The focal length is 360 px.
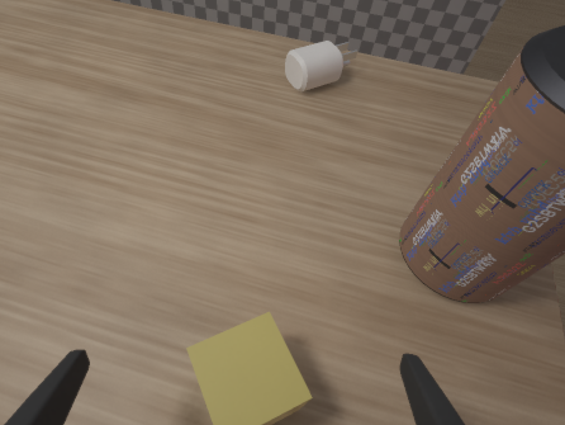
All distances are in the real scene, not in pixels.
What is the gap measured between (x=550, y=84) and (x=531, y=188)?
0.116 ft

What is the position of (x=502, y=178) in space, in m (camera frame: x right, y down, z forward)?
(0.082, -0.012, 0.142)

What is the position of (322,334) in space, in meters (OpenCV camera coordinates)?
(0.020, 0.064, 0.187)

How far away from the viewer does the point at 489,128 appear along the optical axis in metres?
0.145

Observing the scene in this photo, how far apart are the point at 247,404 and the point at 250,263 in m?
0.087

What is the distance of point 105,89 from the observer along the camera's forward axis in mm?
283

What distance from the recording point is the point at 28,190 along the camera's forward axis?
22.0cm

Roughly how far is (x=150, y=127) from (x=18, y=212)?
0.103 meters

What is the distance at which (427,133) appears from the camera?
0.944ft

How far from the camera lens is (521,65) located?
0.132 metres

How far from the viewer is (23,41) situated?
1.018ft

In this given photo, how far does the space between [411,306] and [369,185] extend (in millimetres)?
86

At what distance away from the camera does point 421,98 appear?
0.313 m

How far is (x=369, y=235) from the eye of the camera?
0.227 metres
